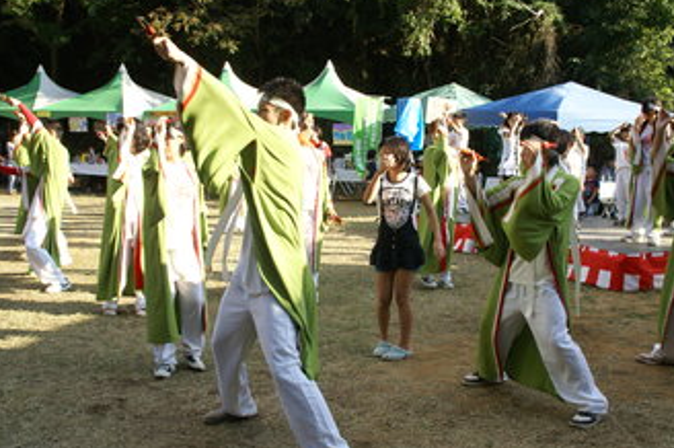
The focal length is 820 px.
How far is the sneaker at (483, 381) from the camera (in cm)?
481.2
